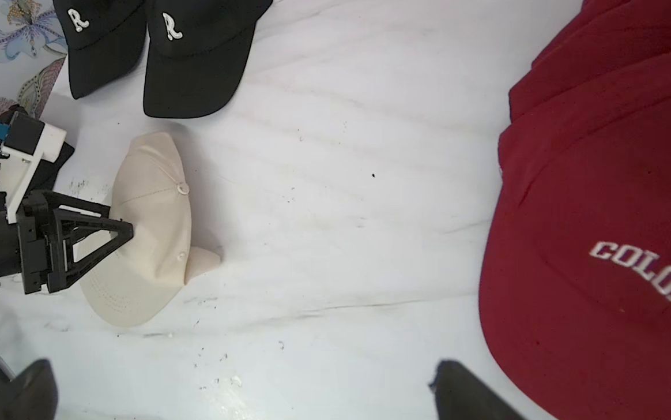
Work out how far point <355, 257> is from the camera's viewpoint. (Unit: inches)
Answer:
15.3 inches.
Distance of point <641, 60> from camera < 20 inches? Yes or no?
Answer:
Yes.
Work out whether point <234, 193> or point <524, 319> is the more distant one.
Answer:
Point <234, 193>.
farther from camera: point <177, 336> or point <632, 273>?
Answer:
Point <177, 336>.
how far point <632, 273> from point <177, 336>
(Unit: inches)
Answer:
15.3 inches.
Estimate the distance that separates point <641, 60> and point <234, 193>. (Unit: inches)
Answer:
13.5 inches.
